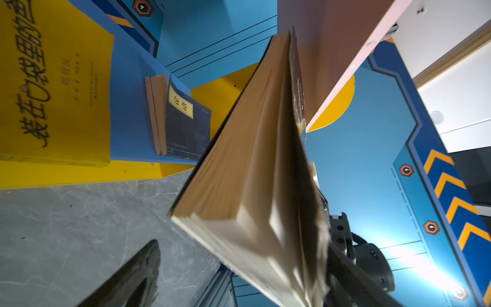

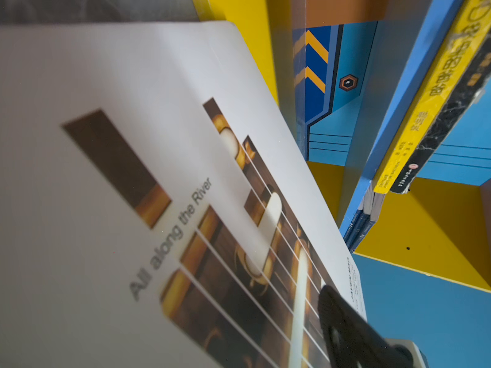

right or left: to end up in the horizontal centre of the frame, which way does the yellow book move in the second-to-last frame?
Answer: Right.
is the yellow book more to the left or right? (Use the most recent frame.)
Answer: Right.
